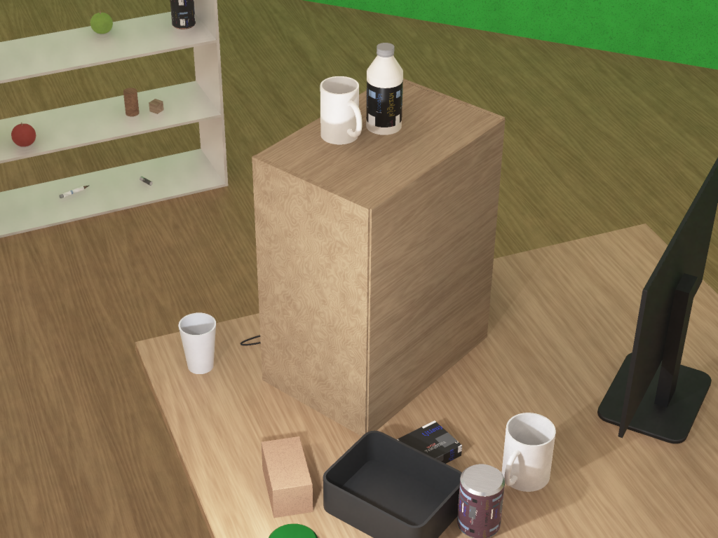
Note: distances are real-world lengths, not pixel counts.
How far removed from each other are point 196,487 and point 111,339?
1493mm

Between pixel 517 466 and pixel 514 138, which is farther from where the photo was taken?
pixel 514 138

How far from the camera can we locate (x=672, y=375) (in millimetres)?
2430

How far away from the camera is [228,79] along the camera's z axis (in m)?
5.006

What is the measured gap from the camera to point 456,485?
7.437ft

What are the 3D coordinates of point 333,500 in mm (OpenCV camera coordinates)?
(-44, 394, 2237)

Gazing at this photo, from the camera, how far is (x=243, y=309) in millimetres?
3852

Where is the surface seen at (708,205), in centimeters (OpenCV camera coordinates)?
(64.2, -11.7, 241.8)

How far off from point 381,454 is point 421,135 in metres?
0.573

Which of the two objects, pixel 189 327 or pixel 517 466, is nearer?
pixel 517 466

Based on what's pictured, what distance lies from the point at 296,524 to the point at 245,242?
201.7 centimetres

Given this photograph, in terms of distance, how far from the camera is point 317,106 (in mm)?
4843

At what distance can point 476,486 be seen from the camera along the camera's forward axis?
2167mm

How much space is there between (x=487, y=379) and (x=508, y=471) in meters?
0.331

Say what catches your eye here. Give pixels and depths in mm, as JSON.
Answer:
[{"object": "mug", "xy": [528, 452], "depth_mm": 2255}]

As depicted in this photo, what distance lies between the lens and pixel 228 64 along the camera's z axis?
510.9cm

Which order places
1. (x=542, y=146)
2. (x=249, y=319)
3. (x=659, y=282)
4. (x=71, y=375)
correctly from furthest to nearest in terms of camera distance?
(x=542, y=146) → (x=71, y=375) → (x=249, y=319) → (x=659, y=282)

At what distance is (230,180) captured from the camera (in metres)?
4.424
